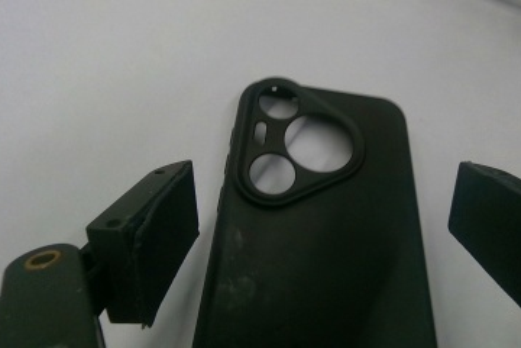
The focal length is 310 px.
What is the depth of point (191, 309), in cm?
10.4
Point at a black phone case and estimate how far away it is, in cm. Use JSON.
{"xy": [317, 276], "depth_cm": 10.4}
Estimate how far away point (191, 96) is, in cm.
14.7
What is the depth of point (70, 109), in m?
0.135
